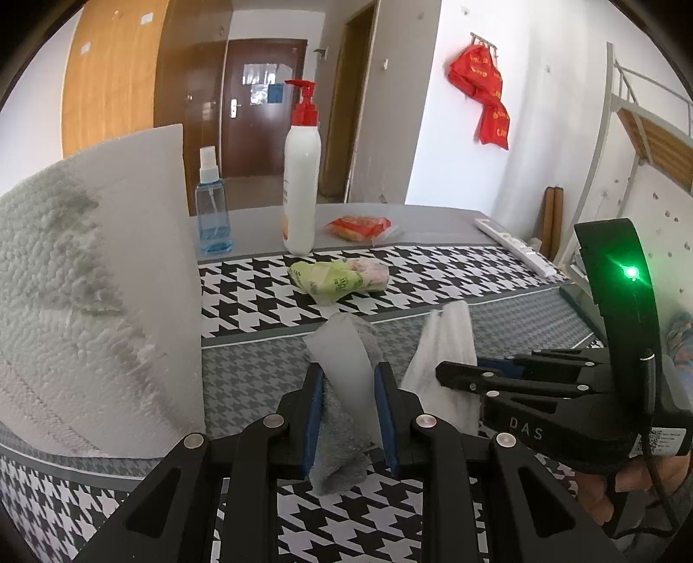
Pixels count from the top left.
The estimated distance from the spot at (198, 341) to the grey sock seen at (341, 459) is 13 cm.
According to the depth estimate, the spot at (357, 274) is 23 cm from the camera.
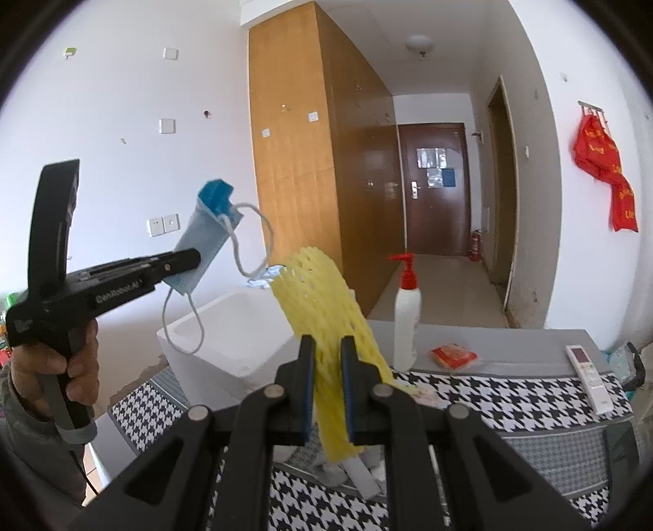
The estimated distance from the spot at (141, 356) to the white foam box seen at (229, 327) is 98 cm.
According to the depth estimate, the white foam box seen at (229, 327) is 37 cm from the camera.
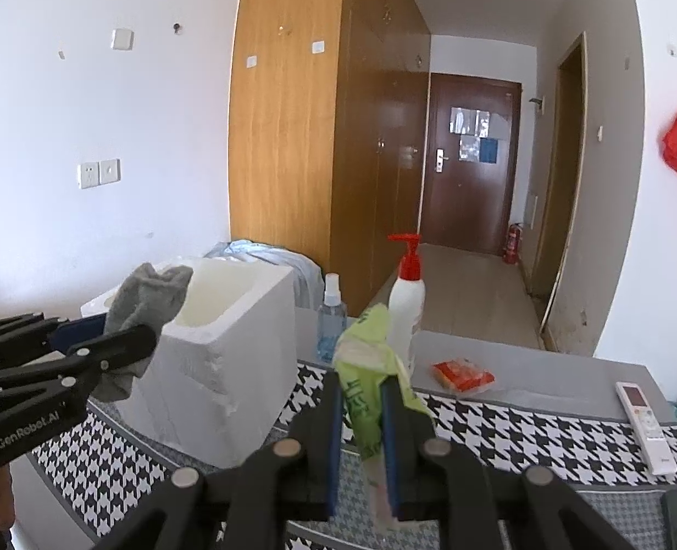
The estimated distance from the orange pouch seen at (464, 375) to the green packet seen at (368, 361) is 34 cm.
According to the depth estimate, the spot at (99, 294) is 104 cm from the camera.
